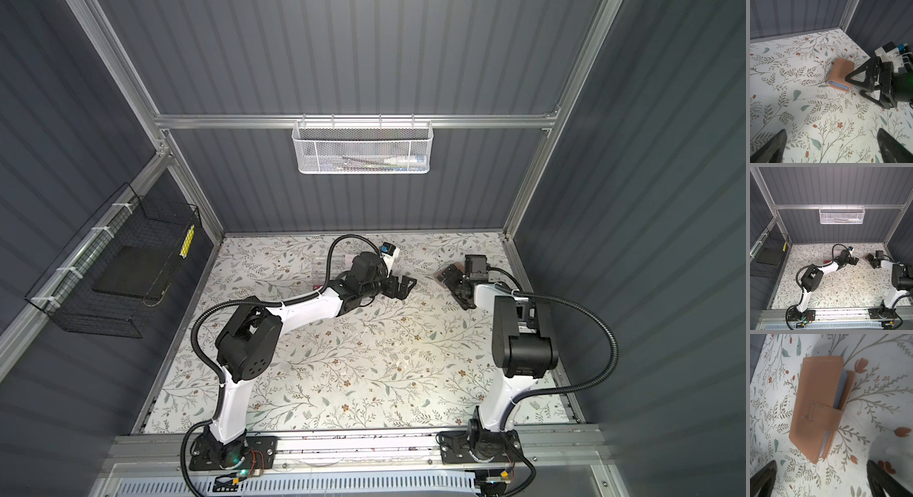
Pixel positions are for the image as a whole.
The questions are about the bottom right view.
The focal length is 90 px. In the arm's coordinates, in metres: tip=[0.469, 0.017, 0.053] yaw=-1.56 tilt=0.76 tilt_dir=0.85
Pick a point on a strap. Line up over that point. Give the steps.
Strap: at (823, 417)
Going straight down, the gripper lands at: (836, 453)
Error right in the image ≈ 0.006 m (as if seen from straight overhead; perspective puts the point's pixel left of the landing spot)
Error up in the image ≈ 0.047 m
Image right, in the arm's axes = (cos(yaw), sin(yaw)) = (cos(-1.56), sin(-1.56)) = (0.011, -1.000)
Image up, in the arm's axes = (-sin(yaw), cos(yaw)) = (1.000, 0.011)
Move = error right × image right + error up × image up = 0.006 × (0.011, -1.000) + 0.047 × (1.000, 0.011) = (0.047, -0.005) m
Goal = tip + move = (0.469, 0.017) + (0.047, -0.005) = (0.516, 0.012) m
Distance to move = √(0.047² + (-0.005)²) = 0.047 m
Lined up before the move (within 0.02 m)? 0.047 ≥ 0.02, so no
